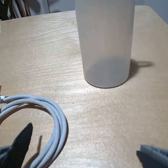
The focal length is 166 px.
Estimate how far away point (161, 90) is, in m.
0.164
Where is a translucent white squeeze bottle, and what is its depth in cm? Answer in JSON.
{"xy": [103, 25], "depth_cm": 12.7}
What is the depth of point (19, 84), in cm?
19.8
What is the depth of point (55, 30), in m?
0.301
